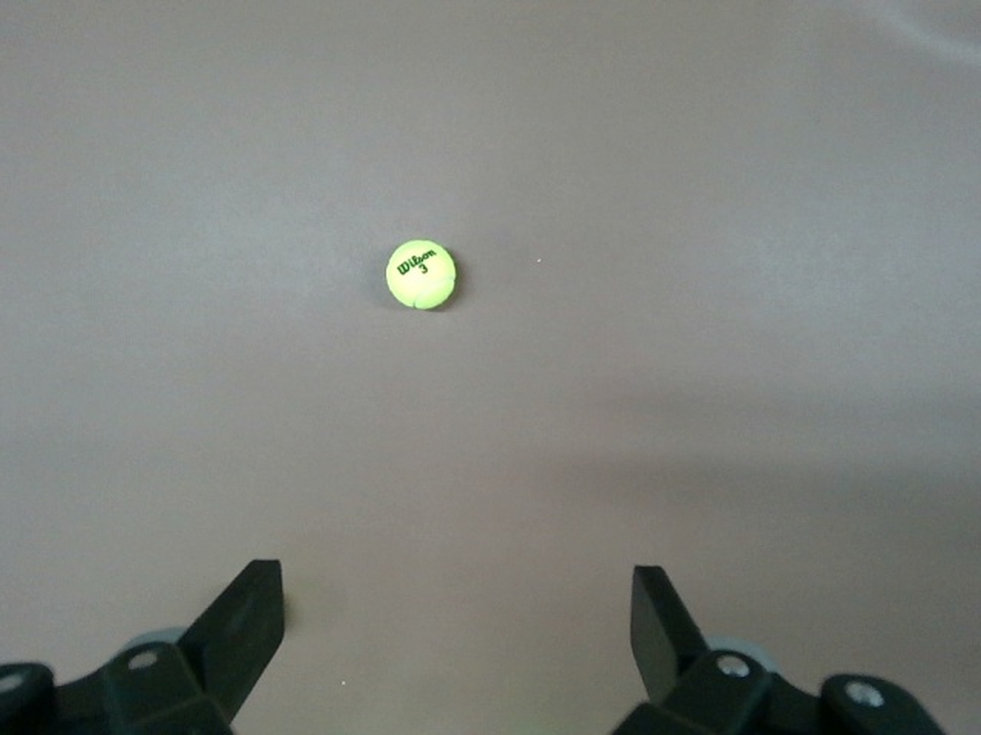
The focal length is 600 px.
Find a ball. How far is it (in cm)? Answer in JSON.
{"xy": [420, 274], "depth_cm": 58.1}
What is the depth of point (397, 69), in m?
0.612
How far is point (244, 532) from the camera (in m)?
0.672
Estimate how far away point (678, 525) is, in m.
0.666
